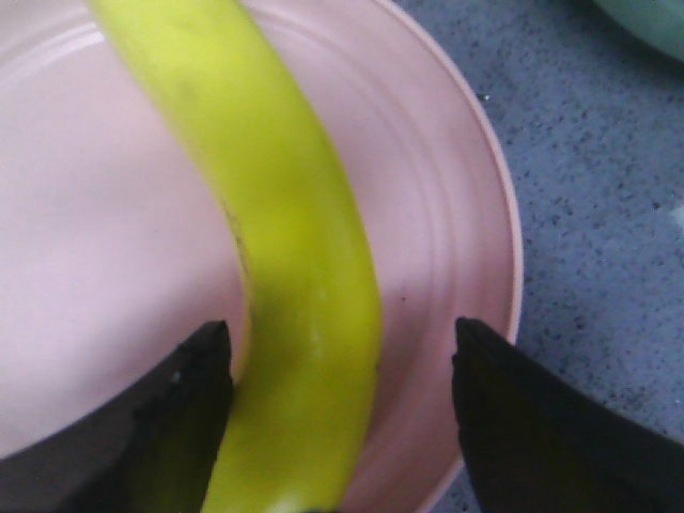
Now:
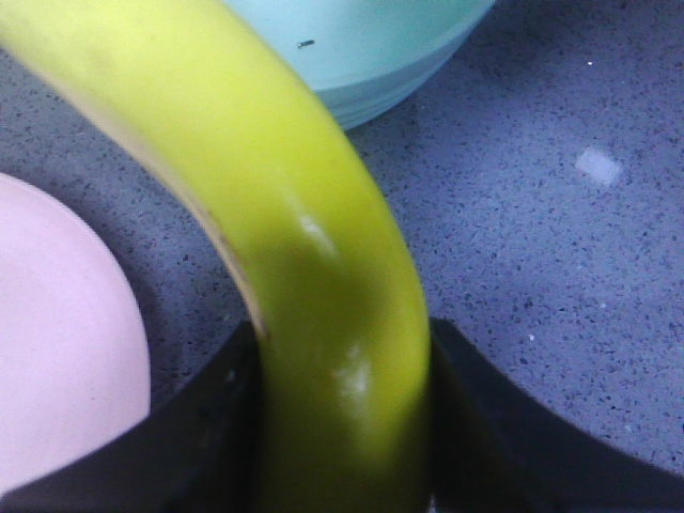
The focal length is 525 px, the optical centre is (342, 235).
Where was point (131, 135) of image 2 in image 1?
moved
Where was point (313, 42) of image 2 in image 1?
out of view
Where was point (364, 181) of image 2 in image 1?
moved
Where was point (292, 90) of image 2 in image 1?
moved
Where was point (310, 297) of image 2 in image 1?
moved
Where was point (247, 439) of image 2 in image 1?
on the gripper
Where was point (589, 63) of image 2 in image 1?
out of view
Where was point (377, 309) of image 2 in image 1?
moved
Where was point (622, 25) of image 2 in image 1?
out of view
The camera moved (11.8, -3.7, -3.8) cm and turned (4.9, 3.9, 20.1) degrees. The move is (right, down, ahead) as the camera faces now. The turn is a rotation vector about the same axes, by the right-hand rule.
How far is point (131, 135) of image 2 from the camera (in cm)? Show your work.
In image 1: it moved, so can't triangulate
Depth ≈ 10.0 cm
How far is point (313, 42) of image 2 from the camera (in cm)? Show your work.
In image 1: out of view, so can't triangulate
Depth ≈ 27.3 cm
